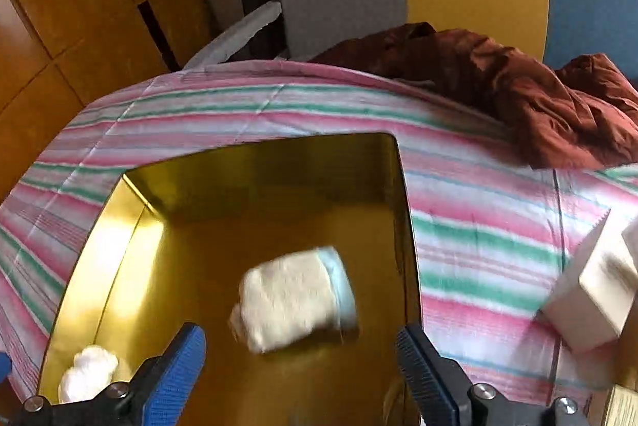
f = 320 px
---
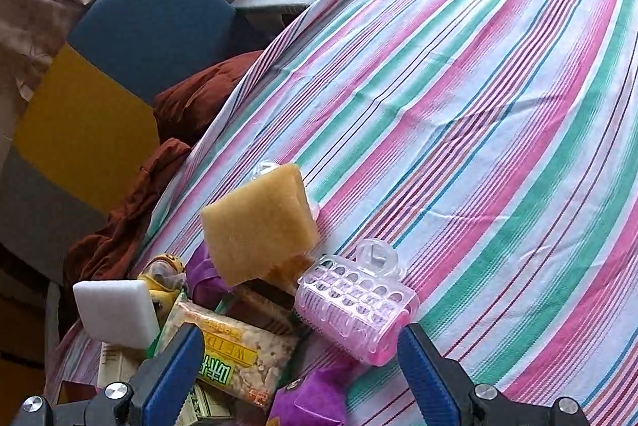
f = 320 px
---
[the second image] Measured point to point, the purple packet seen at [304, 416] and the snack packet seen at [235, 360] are 7 cm apart.
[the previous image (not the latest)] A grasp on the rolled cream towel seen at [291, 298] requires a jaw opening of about 5 cm.
